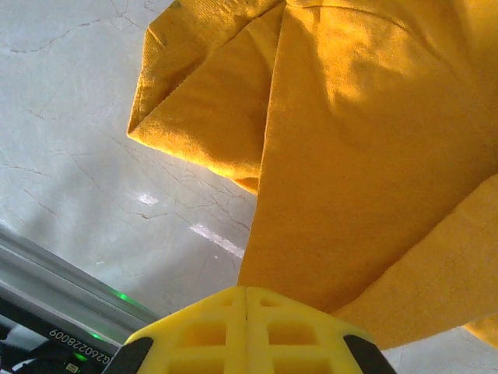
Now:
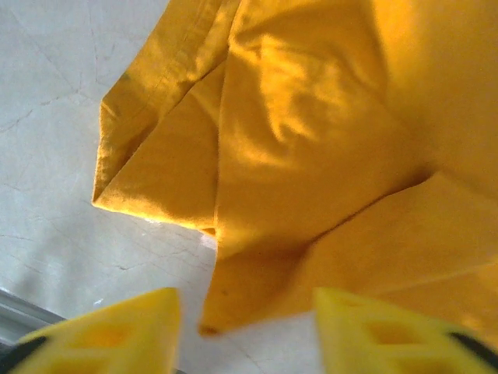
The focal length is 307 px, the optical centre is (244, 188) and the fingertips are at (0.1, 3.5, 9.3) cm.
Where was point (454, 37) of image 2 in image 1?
out of view
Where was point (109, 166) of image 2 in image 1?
[149, 97]
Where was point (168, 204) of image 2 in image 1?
[210, 144]
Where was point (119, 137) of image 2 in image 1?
[163, 67]
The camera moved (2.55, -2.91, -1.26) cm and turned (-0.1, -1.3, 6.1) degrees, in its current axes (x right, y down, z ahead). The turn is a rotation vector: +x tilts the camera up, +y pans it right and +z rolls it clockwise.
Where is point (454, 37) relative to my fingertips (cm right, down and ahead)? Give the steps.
Same point in image 1: out of view, so can't triangulate
Depth: about 15.4 cm
Right of the camera: about 10.7 cm
Down from the camera: about -7.7 cm
From the fingertips = (right, down, depth) - fingertips = (10.7, -7.7, 15.4) - (0.1, 3.5, 9.3) = (10.6, -11.2, 6.1) cm
Between the fingers? no
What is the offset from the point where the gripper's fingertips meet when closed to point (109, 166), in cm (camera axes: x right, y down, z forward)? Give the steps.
Same point in image 1: (149, 97)
Lens distortion: small
Corrected for the turn = (149, 97) rotated by (0.1, 1.3, -6.1) degrees = (147, 107)
Shift in y = 107 - 166 = -59 px
Pixels from centre = 107 - 188 = -81 px
Depth = (focal length * move down - pixels from centre * move ahead) / shift = (307 * (-2.91) - (-81) * (-1.26)) / (-59) = (-893.37 - 102.06) / (-59) = -995.43 / (-59) = 16.9 cm
Right of the camera = (x - centre x) * depth / focal length = (109 - 244) * 16.9 / 307 = -7.4 cm
Down from the camera = (y - centre y) * depth / focal length = (166 - 188) * 16.9 / 307 = -1.2 cm
From the fingertips = (right, down, depth) - fingertips = (-7.4, -1.2, 16.9) - (0.1, 3.5, 9.3) = (-7.5, -4.7, 7.6) cm
Between the fingers? no
